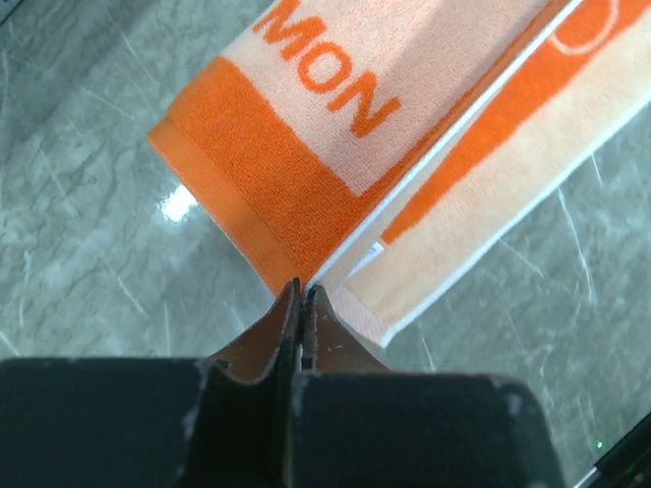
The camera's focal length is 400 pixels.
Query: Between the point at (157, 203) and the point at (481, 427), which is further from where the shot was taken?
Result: The point at (157, 203).
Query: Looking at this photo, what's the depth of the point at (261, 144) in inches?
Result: About 7.6 in.
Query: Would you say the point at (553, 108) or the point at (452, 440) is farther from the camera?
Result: The point at (553, 108).
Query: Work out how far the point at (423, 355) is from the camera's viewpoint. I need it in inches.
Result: About 11.0 in.
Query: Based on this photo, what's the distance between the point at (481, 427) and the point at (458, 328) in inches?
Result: About 10.4 in.
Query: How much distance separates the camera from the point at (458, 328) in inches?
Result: About 10.9 in.
